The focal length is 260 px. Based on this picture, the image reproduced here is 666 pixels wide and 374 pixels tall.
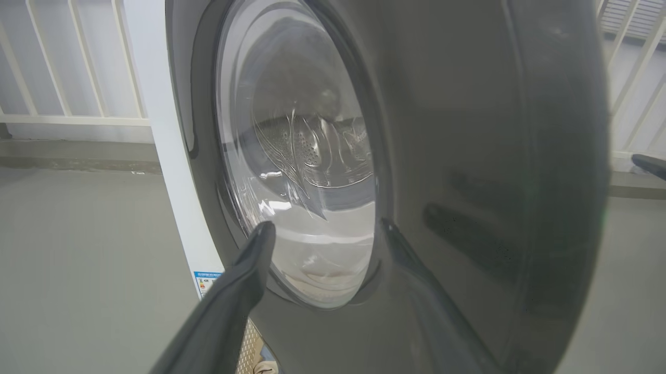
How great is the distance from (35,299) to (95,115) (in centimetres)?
87.2

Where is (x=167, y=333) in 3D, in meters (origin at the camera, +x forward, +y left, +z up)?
(0.557, 0.348, -0.327)

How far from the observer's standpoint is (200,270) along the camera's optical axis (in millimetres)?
566

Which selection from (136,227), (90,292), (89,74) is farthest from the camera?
(89,74)

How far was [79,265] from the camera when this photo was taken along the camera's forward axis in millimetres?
713

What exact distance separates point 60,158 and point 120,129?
271mm

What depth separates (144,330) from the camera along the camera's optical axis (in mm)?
563

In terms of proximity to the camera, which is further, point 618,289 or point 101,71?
point 101,71

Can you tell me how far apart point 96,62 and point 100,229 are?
723 millimetres

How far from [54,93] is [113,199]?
1.873ft

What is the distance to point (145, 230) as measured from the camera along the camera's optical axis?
2.833ft

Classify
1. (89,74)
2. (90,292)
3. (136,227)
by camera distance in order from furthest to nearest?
(89,74) → (136,227) → (90,292)

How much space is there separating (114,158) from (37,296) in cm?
73.8

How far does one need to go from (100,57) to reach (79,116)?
299mm

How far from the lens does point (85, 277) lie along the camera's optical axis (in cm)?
67.9

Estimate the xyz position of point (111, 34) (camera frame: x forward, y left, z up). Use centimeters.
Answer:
(101.2, 87.3, 59.7)

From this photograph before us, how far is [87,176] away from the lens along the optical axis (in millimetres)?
1172

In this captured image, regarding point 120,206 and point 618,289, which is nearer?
point 618,289

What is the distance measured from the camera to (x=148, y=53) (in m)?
0.359

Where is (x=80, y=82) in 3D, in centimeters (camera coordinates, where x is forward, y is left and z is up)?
(107.9, 106.0, 42.8)

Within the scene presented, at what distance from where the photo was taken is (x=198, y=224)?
506mm

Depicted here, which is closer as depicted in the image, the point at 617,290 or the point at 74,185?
the point at 617,290

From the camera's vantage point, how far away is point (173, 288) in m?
0.669
